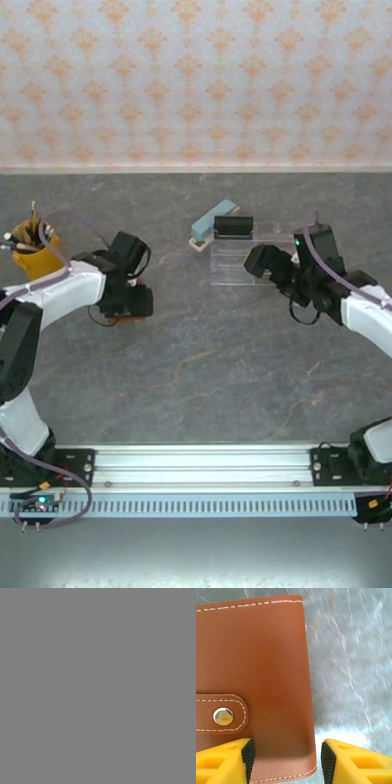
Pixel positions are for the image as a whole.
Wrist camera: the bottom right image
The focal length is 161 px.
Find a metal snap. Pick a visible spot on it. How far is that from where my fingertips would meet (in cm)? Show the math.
Where the fingertips would meet: pixel (287, 745), depth ≈ 9.4 cm
Metal snap: pixel (223, 716), depth ≈ 8.1 cm
Forward = object depth - fingertip depth = 8.1 - 9.4 = -1.3 cm
Right of the fingertips ≈ -3.2 cm
Down from the fingertips ≈ -1.9 cm
Distance = √(forward² + right² + down²) = √((-1.3)² + (-3.2)² + (-1.9)²) = 3.9 cm
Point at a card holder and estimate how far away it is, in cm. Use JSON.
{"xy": [238, 657], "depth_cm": 7.7}
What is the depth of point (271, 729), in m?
0.087
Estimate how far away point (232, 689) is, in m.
0.081
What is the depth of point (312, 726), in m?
0.093
